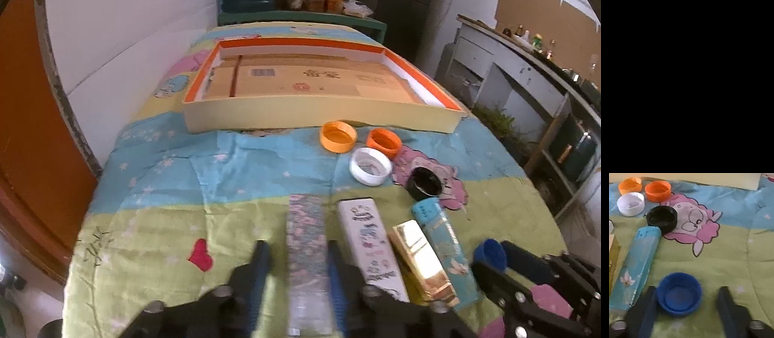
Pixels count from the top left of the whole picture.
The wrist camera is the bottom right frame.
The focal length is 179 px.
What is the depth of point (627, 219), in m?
0.18
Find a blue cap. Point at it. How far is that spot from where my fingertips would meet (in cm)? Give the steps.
Where the fingertips would meet: pixel (691, 293), depth ≈ 12.9 cm
Blue cap: pixel (678, 296), depth ≈ 12.3 cm
Ahead = object depth - fingertip depth = 12.3 - 12.9 = -0.6 cm
Right of the fingertips ≈ -0.9 cm
Down from the fingertips ≈ 0.0 cm
Distance = √(ahead² + right² + down²) = √((-0.6)² + (-0.9)² + 0.0²) = 1.1 cm
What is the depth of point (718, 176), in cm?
21.4
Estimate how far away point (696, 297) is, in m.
0.12
